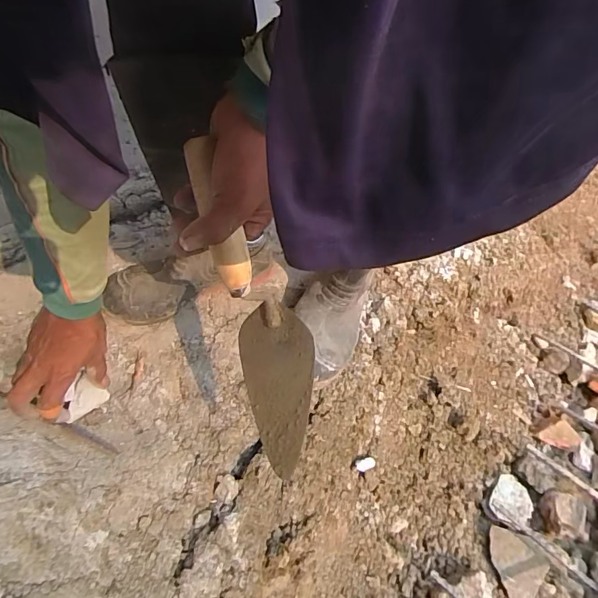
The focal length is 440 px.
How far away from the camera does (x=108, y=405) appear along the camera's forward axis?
1.976 ft

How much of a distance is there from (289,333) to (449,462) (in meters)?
0.529

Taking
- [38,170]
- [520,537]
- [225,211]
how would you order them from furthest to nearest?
[520,537], [38,170], [225,211]

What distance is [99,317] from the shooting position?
0.548 meters

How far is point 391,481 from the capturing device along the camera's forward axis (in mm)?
740

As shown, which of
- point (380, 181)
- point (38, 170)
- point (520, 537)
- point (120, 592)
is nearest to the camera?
point (380, 181)

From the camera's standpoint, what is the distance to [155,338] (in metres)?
0.655

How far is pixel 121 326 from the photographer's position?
66.0cm

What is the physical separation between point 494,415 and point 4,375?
0.829 meters

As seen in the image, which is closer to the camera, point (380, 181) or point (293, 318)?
point (380, 181)

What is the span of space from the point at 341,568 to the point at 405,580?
104 millimetres

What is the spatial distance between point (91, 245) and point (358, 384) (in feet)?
1.362

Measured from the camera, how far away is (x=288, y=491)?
1.974ft

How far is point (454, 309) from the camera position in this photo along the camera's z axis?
807 mm

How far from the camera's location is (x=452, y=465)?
782 millimetres

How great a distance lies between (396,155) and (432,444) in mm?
700

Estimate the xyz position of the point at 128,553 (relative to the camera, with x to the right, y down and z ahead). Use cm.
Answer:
(-18.8, 28.1, 49.3)

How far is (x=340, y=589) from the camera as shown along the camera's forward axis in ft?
2.183

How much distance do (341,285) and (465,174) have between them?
0.457 meters

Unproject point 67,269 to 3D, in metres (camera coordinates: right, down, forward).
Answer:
(-0.251, -0.033, 0.465)

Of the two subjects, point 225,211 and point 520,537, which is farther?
point 520,537

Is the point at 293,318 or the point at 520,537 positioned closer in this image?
the point at 293,318

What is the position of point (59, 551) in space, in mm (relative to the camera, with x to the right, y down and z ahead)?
(-252, 265, 466)
